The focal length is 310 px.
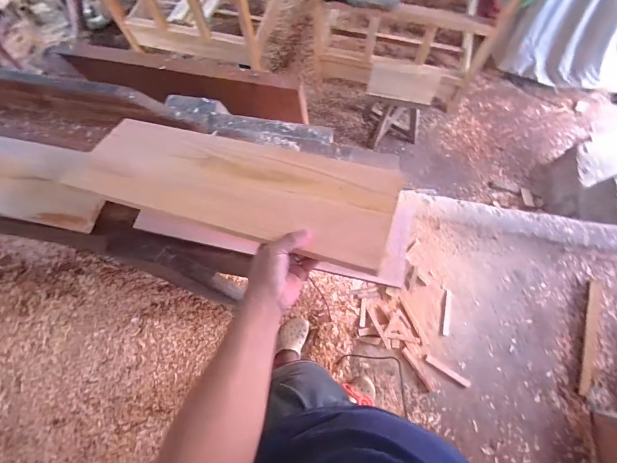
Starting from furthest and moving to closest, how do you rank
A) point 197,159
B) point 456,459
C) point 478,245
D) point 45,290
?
point 478,245 > point 45,290 > point 197,159 > point 456,459

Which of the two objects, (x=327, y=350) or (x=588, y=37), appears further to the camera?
(x=588, y=37)

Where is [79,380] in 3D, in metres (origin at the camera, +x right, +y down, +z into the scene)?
(-0.834, 0.542, 1.143)

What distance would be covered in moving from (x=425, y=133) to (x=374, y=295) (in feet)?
4.832

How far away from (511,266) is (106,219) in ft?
5.164

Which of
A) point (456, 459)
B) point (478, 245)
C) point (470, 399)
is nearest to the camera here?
point (456, 459)

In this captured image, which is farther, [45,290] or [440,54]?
[440,54]

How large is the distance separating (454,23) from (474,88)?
60.2 centimetres

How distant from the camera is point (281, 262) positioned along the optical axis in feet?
1.453

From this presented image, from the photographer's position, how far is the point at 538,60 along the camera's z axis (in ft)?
6.630

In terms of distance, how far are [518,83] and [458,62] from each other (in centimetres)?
44.6

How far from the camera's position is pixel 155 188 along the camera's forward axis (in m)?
0.569

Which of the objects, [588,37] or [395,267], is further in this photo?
[588,37]

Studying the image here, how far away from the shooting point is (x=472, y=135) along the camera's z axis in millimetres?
2262

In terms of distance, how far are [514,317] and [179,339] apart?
4.718ft

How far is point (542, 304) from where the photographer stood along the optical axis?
1395mm

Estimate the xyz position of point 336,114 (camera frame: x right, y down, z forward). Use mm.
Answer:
(216, -908, 2443)

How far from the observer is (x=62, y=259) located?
1.135 meters

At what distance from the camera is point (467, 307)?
1398 millimetres

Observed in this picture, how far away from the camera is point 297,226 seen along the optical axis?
50.3 cm

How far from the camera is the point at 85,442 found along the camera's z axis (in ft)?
3.835

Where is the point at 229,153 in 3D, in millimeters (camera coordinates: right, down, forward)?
(-152, -150, 604)

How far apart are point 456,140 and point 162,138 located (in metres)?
2.185
